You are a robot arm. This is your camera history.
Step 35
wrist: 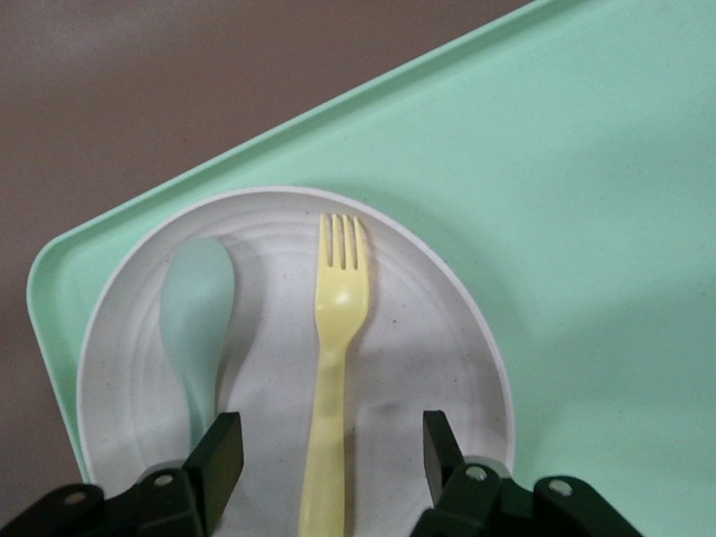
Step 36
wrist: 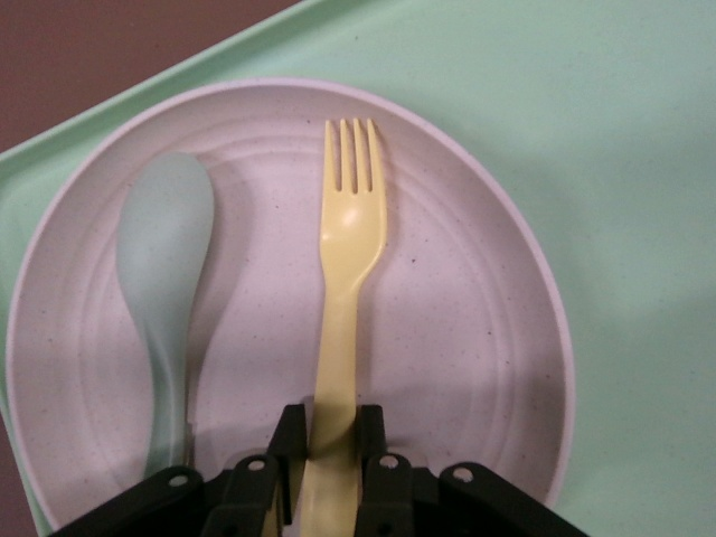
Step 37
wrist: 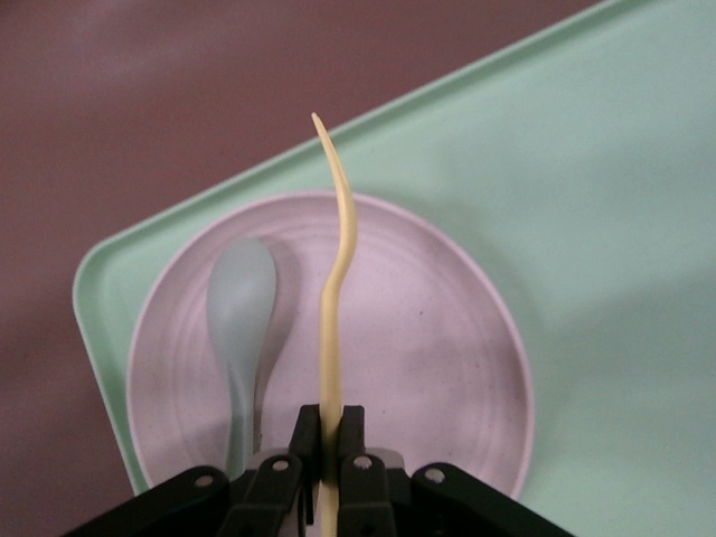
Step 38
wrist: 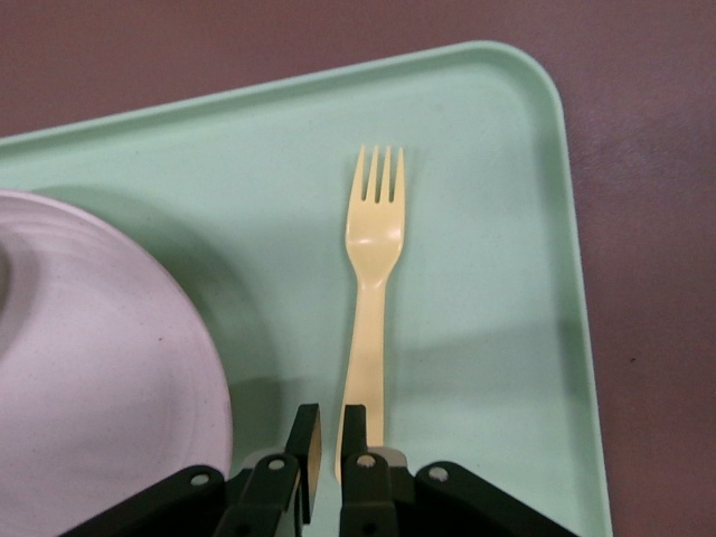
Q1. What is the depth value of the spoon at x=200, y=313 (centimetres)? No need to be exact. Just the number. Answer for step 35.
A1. 19

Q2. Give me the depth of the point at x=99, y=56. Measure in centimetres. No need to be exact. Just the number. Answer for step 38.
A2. 19

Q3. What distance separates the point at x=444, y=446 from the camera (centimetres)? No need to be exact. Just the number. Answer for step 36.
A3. 15

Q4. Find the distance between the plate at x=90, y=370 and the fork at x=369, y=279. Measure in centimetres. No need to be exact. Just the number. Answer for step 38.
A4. 14

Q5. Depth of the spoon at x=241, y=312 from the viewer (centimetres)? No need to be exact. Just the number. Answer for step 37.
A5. 21

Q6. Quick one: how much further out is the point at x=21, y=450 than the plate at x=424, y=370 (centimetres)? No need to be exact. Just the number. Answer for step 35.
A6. 6

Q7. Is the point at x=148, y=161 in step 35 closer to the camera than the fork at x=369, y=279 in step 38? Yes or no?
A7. no

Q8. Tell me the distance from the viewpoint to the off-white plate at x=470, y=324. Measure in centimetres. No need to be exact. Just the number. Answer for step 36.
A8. 15

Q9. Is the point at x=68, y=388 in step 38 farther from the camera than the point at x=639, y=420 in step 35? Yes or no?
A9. yes

